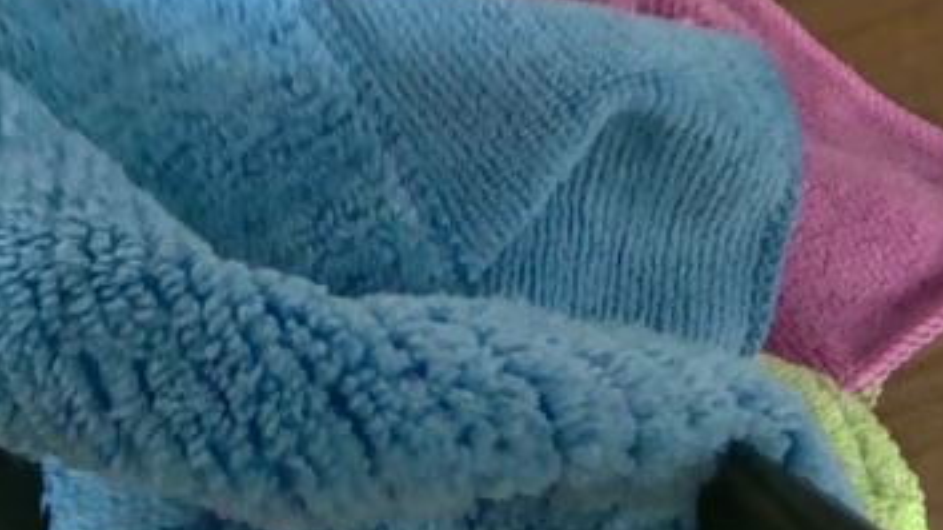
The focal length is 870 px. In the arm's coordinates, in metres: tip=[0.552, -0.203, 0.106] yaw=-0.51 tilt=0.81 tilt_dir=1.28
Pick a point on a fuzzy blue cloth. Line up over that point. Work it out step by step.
Fuzzy blue cloth: at (289, 246)
Going straight down, the gripper lands at: (366, 502)
Error right in the picture: about -0.015 m
Error up in the picture: about 0.034 m
Picture right, in the arm's axes = (cos(yaw), sin(yaw)) = (cos(-0.51), sin(-0.51)) = (0.873, -0.488)
Picture up, in the arm's axes = (-sin(yaw), cos(yaw)) = (0.488, 0.873)
Move = error right * picture right + error up * picture up = -0.015 * (0.873, -0.488) + 0.034 * (0.488, 0.873) = (0.003, 0.037) m
Goal = tip + move = (0.552, -0.203) + (0.003, 0.037) = (0.555, -0.166) m
Length of the move = sqrt(0.003^2 + 0.037^2) = 0.037 m
Already lined up (within 0.02 m)? 0.037 >= 0.02, so no
